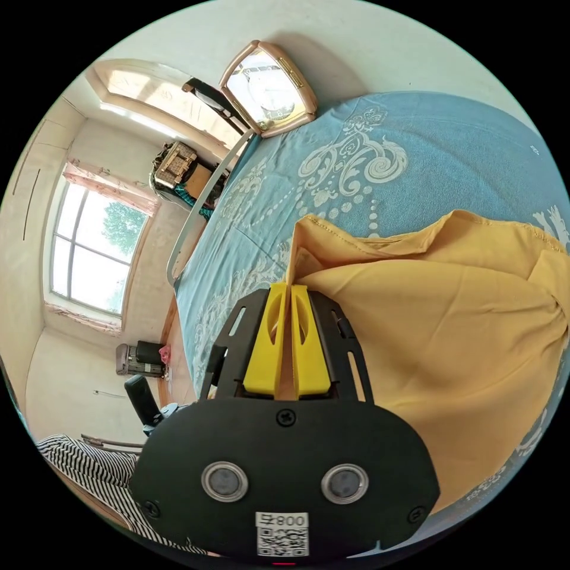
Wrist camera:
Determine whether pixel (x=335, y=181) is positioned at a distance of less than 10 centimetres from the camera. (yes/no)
no
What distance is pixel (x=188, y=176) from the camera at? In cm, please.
roughly 162.9 centimetres
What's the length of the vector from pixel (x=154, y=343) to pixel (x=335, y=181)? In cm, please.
roughly 441.7 centimetres
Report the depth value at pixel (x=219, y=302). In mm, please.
roughly 451 millimetres
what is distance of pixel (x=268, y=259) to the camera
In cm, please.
roughly 33.8 centimetres
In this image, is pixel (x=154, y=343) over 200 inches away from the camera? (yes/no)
no
